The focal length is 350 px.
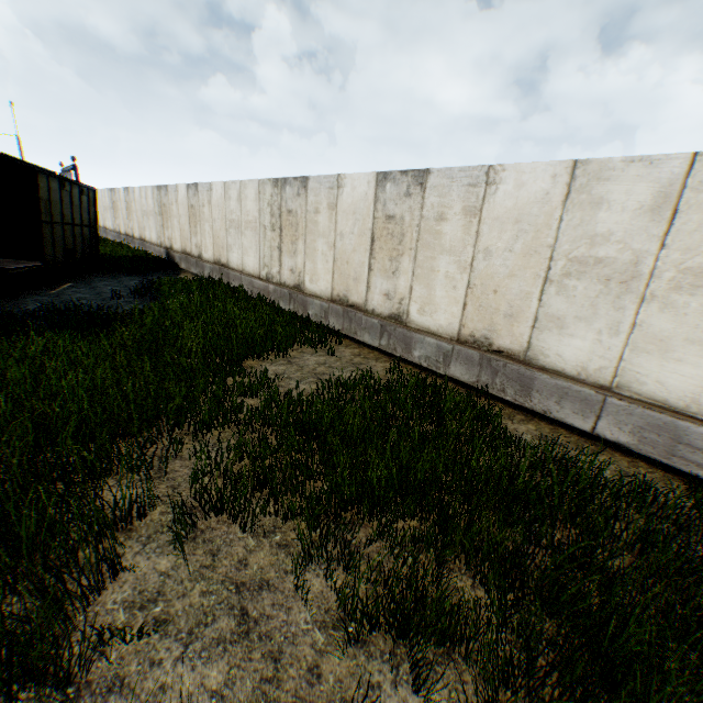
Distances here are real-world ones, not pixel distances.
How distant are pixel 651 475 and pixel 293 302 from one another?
849 cm

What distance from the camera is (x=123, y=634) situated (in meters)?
2.39

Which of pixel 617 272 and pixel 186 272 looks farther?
pixel 186 272

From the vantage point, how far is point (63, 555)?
2.60 metres

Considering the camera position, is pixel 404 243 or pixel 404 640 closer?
pixel 404 640

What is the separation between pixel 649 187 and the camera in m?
4.23

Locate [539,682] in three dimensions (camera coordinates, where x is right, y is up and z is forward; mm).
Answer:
(1161, -2041, 2166)

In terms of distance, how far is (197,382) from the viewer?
18.3 ft

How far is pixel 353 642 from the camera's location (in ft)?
8.02

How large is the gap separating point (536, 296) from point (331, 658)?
5134 mm

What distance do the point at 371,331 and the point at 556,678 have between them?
6.45 m

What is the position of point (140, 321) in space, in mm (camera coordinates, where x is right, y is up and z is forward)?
(-4730, 676, 7863)

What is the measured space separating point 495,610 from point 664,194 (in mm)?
4837

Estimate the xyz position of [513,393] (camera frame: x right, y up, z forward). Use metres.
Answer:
(2.70, -0.71, 5.86)

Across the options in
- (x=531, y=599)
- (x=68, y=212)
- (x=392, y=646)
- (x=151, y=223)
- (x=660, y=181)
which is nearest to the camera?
(x=392, y=646)

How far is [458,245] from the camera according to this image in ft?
20.2

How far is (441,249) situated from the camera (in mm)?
6441

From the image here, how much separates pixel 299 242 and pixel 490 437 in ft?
23.6

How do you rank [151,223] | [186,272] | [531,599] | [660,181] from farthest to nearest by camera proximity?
1. [151,223]
2. [186,272]
3. [660,181]
4. [531,599]

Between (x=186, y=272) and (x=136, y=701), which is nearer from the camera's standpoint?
(x=136, y=701)

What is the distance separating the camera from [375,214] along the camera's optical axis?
293 inches

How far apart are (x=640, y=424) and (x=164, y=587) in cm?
569

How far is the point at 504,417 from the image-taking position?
5711 millimetres
